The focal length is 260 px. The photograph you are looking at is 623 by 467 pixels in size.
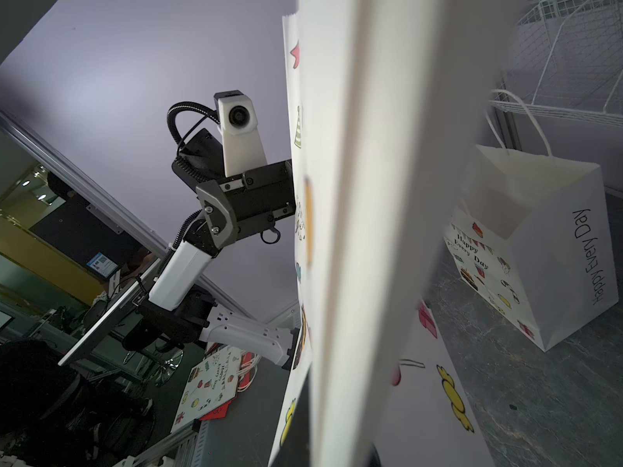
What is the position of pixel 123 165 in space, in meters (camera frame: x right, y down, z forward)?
(-0.495, -0.169, 0.709)

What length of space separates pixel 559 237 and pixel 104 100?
928 millimetres

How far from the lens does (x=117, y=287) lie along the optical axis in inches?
34.95

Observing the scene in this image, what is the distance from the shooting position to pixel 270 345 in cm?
59.1

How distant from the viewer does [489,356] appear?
0.482 metres

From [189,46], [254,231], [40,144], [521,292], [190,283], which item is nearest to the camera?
[254,231]

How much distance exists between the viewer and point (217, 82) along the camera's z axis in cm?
63.7

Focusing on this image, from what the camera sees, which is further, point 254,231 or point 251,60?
point 251,60

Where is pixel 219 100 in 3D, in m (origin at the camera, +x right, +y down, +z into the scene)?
(-0.090, -0.122, 0.258)

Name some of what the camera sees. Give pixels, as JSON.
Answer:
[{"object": "bag", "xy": [370, 202]}]

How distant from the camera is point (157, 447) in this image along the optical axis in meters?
0.065

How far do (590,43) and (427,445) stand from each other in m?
0.658

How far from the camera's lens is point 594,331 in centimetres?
41.3

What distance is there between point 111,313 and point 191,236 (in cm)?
66.3

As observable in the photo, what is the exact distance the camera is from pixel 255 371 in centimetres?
84.3

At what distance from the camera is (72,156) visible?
27.07 inches

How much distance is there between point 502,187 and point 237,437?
853mm

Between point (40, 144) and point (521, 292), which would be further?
point (40, 144)
